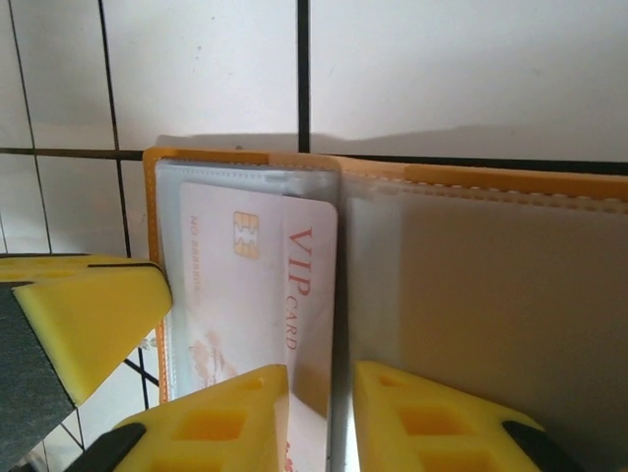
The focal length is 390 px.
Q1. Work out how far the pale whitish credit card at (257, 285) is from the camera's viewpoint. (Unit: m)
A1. Roughly 0.101 metres from the viewpoint.

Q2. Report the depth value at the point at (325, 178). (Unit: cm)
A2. 8.7 centimetres from the camera.

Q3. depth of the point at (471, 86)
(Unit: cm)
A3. 7.0 centimetres or so.

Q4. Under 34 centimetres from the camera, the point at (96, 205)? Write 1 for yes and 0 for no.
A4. 1

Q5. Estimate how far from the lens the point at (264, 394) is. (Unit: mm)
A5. It's 73 millimetres away.

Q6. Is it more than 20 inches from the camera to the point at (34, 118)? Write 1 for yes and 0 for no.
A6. 0

